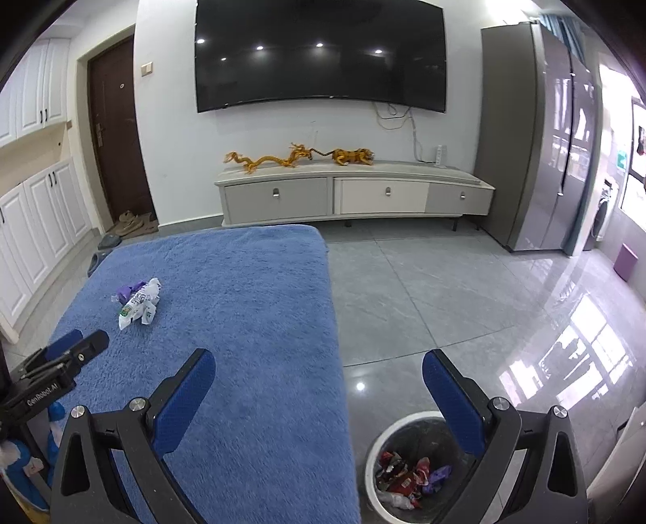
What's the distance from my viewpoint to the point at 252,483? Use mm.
166 millimetres.

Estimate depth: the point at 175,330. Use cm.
31.2 centimetres.

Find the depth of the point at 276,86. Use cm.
105.9 centimetres.

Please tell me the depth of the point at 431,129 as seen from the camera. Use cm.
134.9 centimetres.

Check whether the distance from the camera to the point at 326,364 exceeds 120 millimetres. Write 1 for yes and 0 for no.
1

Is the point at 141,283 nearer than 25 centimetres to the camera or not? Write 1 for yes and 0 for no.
0

